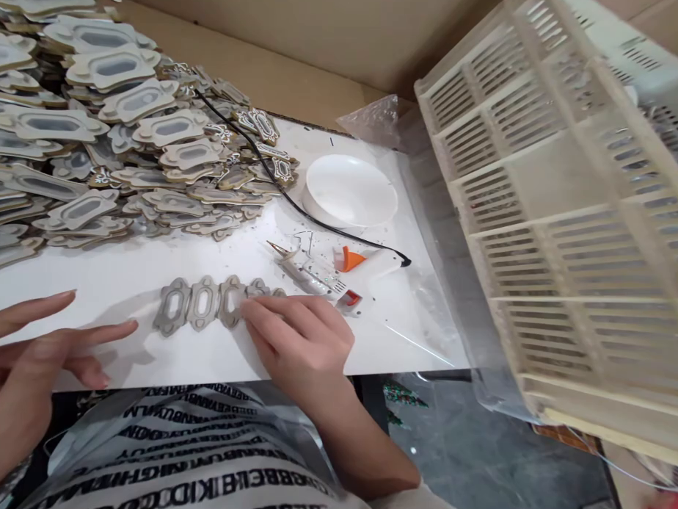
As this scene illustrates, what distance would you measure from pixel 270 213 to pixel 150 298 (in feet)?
0.546

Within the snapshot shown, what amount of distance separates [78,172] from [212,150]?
0.104m

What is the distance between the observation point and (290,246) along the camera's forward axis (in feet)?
0.830

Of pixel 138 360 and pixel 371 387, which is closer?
pixel 138 360

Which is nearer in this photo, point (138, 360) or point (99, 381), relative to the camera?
point (99, 381)

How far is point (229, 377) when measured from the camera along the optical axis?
0.178m

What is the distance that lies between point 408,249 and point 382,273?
0.090 metres

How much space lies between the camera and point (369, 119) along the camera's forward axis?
1.244 feet

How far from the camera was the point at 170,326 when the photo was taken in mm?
155

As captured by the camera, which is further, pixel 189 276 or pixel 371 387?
pixel 371 387

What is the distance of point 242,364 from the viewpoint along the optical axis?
0.615ft

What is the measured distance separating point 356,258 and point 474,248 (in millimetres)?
137

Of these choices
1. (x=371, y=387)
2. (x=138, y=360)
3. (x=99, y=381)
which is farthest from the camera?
(x=371, y=387)

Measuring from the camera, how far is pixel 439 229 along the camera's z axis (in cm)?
39.7

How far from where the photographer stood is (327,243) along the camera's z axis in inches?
11.15

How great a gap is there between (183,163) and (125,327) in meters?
0.156

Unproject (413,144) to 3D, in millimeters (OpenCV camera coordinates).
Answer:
(108, -230, 414)

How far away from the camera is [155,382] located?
0.480ft

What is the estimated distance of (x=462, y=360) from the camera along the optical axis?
335 mm

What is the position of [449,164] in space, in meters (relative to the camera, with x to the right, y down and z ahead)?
(0.131, -0.153, 0.351)

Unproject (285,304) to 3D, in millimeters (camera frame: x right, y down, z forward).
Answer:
(-39, 49, 166)

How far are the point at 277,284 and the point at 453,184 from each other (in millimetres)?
274

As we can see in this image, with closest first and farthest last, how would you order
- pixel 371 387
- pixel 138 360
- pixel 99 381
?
pixel 99 381, pixel 138 360, pixel 371 387
